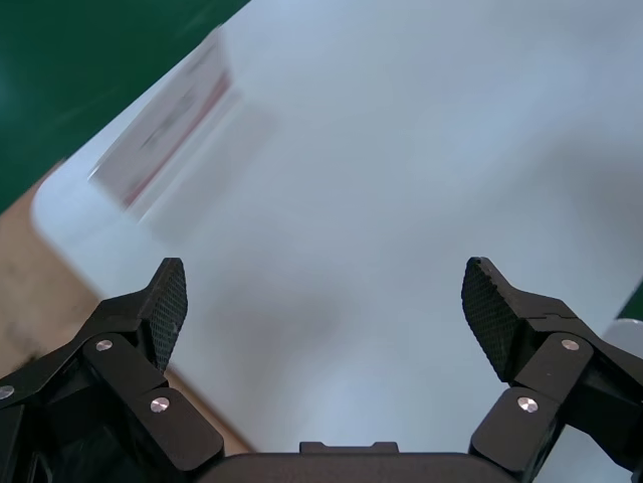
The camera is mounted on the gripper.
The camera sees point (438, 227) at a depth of 0.52 m.
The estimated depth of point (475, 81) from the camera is 0.57 m.
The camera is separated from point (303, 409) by 0.47 m.
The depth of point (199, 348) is 0.46 m.
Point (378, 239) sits 0.51 m from the camera.
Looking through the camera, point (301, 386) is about 0.47 m away.
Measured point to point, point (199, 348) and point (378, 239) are 0.23 m apart.
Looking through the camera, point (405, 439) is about 0.47 m away.
